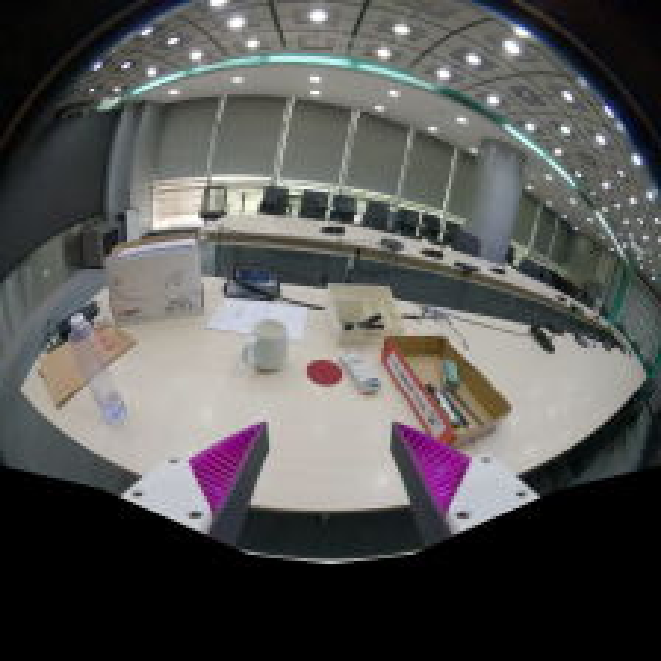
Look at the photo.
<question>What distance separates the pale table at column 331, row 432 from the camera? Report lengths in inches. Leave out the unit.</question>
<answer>19.0</answer>
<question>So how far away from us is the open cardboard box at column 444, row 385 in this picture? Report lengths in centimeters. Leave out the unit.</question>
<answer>64.3</answer>
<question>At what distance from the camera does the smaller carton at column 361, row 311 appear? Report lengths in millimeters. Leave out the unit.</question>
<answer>815</answer>
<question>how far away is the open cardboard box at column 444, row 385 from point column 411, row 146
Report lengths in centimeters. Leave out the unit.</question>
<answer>597.2</answer>
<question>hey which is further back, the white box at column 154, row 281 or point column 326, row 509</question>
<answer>white box at column 154, row 281</answer>
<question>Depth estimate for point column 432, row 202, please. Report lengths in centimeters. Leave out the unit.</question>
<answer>540.5</answer>
